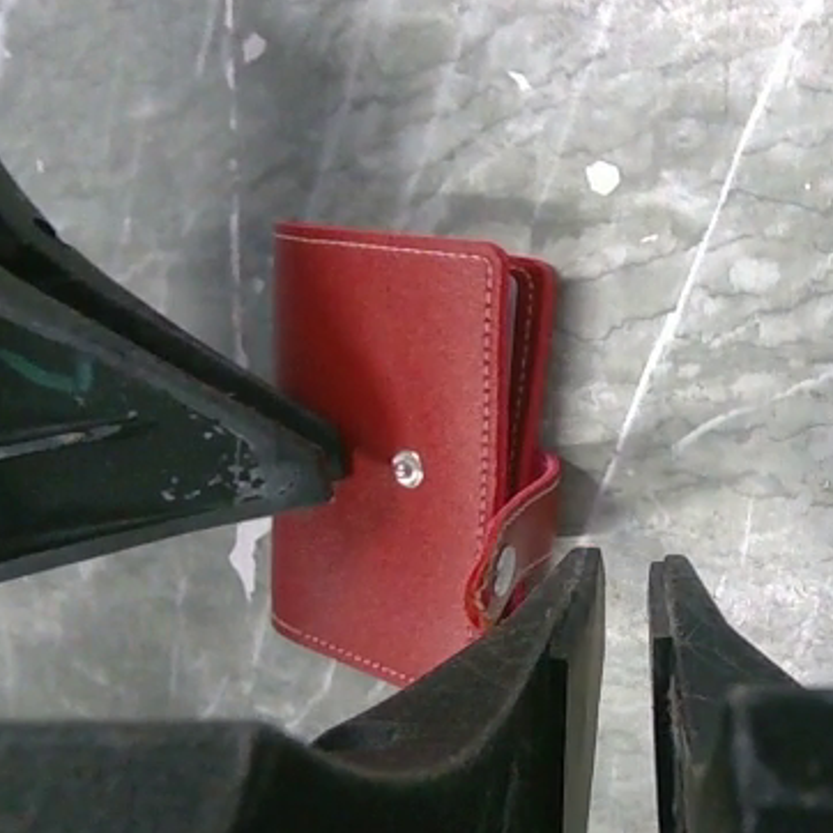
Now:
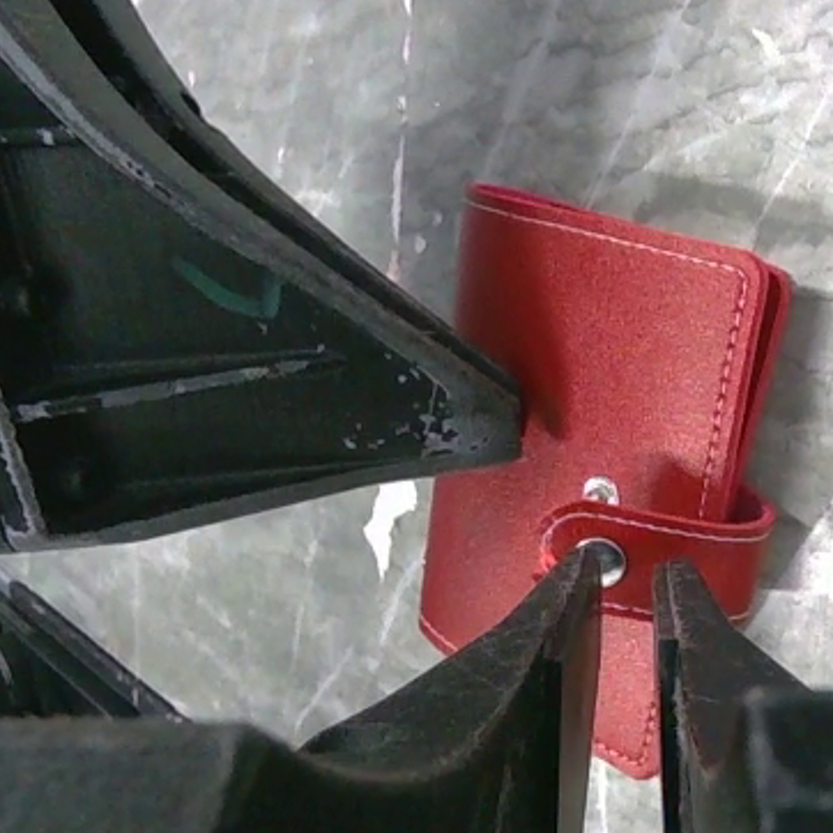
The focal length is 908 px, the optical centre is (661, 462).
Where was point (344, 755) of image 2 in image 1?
on the gripper
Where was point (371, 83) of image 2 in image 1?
[205, 151]
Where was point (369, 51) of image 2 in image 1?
[200, 124]
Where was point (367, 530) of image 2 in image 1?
[231, 557]
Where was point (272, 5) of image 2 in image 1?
[112, 94]
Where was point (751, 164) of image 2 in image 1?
[521, 178]
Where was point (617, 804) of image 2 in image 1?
hidden
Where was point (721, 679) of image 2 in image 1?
on the gripper
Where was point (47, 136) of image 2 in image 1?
out of view
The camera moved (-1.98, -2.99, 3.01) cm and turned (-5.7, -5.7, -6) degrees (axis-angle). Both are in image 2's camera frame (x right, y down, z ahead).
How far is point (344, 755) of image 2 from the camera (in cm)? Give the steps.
Match in image 1: it moves with the camera, so can't triangulate
Estimated depth ≈ 4.0 cm
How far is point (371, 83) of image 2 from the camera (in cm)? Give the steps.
Match in image 1: (205, 151)
Lens distortion: small
Without the rotation = (205, 151) rotated by (5.7, 5.7, 6) degrees = (336, 20)
Parallax in y = 20 − 83 = -63 px
Pixels from centre = 20 − 462 = -442 px
Depth = (focal length × move down − pixels from centre × move ahead) / parallax = (908 × (-2.99) − (-442) × 3.01) / (-63) = (-2714.92 − (-1330.42)) / (-63) = -1384.5 / (-63) = 22.0 cm
